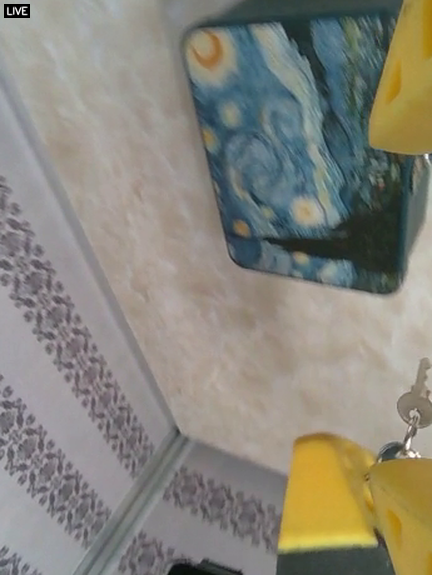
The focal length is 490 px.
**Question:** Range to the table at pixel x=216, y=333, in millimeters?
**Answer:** Approximately 603 mm.

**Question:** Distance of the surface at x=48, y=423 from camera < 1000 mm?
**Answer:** Yes

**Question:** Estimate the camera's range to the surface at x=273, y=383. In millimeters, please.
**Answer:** Around 614 mm.

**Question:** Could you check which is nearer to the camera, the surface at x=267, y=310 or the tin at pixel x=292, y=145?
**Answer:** The tin at pixel x=292, y=145, it seems.

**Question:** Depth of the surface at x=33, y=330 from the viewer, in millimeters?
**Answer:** It's about 615 mm away.

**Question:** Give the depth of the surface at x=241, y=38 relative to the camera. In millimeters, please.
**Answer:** Depth: 264 mm.

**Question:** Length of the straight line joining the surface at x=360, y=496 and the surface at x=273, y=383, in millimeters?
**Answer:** About 451 mm.

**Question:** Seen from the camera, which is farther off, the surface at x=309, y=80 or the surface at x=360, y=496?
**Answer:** The surface at x=309, y=80 sits farther back.

